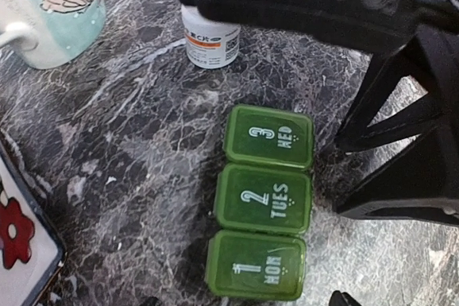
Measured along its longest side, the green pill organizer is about 4.2 cm.
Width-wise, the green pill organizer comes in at 2.7 cm.
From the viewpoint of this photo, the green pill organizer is 11.4 cm away.
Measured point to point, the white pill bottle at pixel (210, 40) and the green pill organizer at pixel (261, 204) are 8.8 cm apart.
